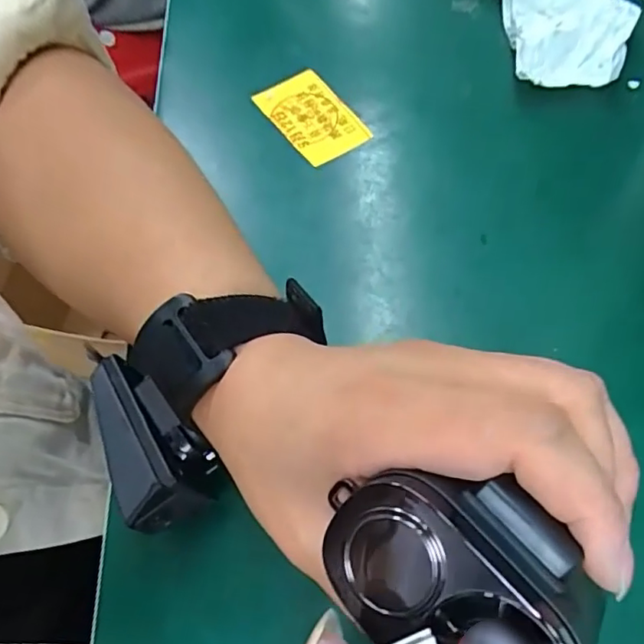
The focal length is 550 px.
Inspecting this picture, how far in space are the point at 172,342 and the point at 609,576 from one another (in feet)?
0.487

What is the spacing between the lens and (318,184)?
12.49 inches

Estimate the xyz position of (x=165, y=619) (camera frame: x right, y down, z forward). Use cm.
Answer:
(-6.6, 12.8, 22.8)

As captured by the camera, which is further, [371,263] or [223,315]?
[371,263]

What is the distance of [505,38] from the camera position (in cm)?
34.8

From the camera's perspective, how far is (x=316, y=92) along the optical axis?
344 millimetres

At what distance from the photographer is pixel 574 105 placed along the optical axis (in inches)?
12.44

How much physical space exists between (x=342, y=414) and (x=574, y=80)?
0.904ft

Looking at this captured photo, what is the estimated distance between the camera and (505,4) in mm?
346

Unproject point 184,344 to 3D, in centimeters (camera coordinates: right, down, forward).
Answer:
(-4.4, 0.9, 19.0)

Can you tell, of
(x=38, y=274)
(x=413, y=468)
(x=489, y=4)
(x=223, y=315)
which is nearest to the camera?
(x=413, y=468)

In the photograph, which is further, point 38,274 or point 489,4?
point 489,4

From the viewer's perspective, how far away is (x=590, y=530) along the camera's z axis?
0.356ft

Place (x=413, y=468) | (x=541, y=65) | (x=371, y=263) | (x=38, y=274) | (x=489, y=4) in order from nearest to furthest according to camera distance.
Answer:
(x=413, y=468), (x=38, y=274), (x=371, y=263), (x=541, y=65), (x=489, y=4)

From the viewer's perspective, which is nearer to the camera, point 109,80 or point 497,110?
point 109,80

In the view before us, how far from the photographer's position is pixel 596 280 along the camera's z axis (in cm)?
26.7

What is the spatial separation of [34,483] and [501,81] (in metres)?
0.314

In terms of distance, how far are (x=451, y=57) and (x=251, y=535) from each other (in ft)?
0.982

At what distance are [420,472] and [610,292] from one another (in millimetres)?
190

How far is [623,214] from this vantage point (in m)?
0.285

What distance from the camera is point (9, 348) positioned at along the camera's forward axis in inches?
9.06

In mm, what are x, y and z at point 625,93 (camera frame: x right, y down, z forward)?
(175, -129, 318)

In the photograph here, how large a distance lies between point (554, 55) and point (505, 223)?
10.6cm
